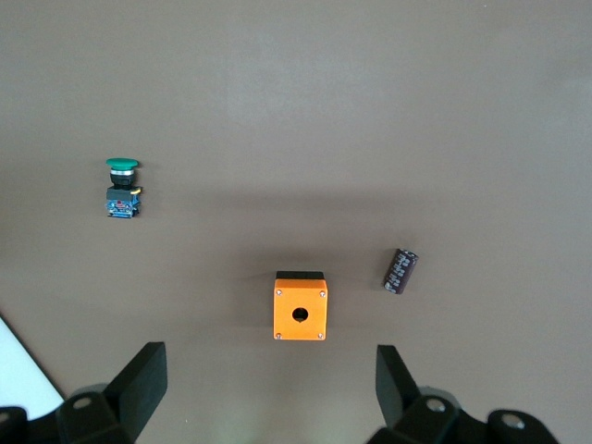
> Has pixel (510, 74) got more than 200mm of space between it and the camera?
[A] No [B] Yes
B
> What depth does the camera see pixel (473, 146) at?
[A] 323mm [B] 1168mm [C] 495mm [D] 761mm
C
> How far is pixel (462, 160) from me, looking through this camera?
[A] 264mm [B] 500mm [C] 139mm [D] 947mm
B
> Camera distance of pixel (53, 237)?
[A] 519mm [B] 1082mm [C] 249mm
A
